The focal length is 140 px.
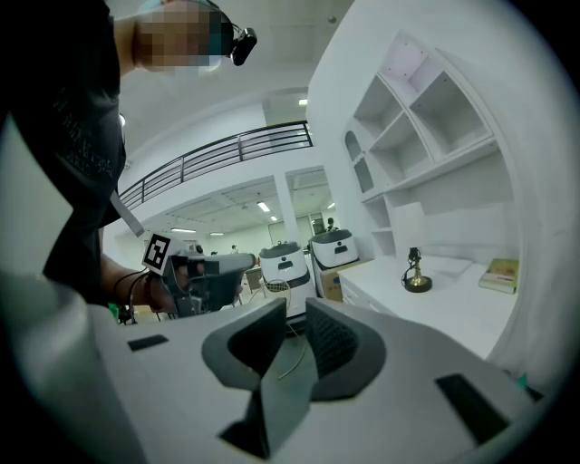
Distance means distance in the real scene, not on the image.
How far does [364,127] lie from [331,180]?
1442 mm

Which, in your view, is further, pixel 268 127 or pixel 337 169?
pixel 268 127

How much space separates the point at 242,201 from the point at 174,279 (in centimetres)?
383.3

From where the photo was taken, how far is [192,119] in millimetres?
2718

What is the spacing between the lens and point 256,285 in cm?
382.6

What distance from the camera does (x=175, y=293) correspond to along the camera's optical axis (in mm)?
181

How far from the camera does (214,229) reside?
14.307ft

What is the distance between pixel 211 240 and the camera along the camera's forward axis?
4.698 m

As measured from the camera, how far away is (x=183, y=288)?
190 millimetres

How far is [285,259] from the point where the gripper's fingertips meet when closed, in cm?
138.5

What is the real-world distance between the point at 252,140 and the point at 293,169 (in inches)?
51.11

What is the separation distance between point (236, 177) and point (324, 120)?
1.868 m

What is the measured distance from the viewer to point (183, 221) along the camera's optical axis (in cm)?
387.5

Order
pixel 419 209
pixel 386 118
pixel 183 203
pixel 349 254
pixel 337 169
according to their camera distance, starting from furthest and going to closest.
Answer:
pixel 183 203 > pixel 337 169 > pixel 349 254 > pixel 386 118 > pixel 419 209

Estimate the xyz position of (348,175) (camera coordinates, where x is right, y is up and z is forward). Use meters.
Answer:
(0.706, 0.690, 1.578)

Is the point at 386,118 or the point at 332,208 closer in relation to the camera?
the point at 386,118

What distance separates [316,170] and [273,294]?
239.6cm

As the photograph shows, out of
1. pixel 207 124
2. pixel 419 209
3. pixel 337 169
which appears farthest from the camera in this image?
pixel 207 124

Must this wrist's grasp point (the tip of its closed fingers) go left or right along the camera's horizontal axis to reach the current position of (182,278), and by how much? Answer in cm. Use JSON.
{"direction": "left", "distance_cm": 18.5}

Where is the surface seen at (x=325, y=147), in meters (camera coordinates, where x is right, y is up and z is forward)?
(0.558, 1.376, 2.029)

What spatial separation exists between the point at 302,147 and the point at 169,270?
2.940 metres

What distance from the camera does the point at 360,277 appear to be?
80.4 cm

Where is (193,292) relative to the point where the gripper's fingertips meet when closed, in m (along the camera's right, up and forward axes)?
(-0.166, -0.056, 0.091)

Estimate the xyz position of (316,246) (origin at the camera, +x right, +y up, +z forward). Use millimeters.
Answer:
(309, -209, 1689)

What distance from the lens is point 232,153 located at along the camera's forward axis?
267.2cm

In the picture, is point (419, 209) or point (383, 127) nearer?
point (419, 209)

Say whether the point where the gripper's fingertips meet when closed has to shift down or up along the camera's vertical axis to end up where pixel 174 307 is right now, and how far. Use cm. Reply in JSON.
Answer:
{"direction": "down", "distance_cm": 8.4}
